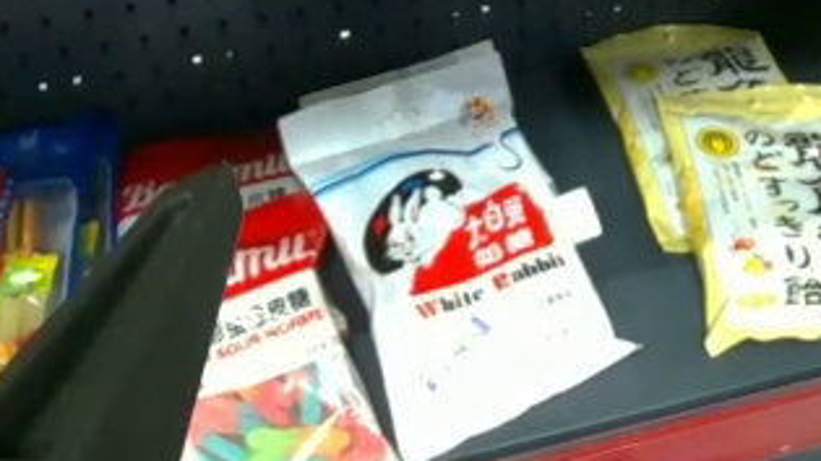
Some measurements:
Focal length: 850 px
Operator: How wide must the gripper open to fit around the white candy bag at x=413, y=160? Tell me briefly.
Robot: The span of the white candy bag at x=413, y=160 from edge to edge is 4.9 in.
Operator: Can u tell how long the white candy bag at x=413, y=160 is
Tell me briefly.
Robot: The longest visible dimension of the white candy bag at x=413, y=160 is 8.2 in.
